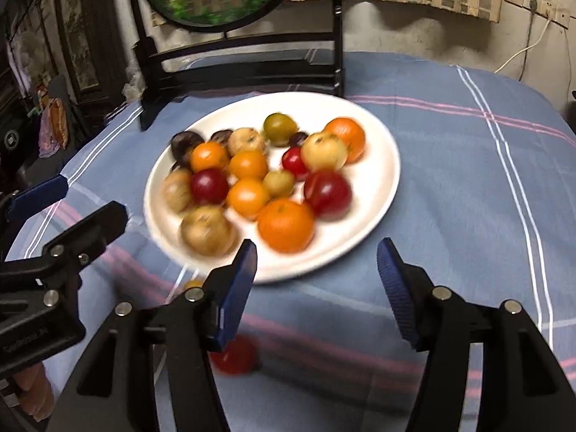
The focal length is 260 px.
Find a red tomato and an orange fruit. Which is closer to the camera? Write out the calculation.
Red tomato: pixel (292, 161), depth ≈ 23.3 cm
Orange fruit: pixel (285, 223), depth ≈ 17.8 cm
Compare the depths: 17.8 < 23.3
Answer: orange fruit
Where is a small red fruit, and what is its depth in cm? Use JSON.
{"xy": [209, 186], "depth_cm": 21.1}
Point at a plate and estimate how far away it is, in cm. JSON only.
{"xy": [374, 176], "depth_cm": 23.5}
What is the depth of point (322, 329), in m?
0.158
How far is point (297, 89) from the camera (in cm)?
41.5
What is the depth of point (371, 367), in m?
0.135
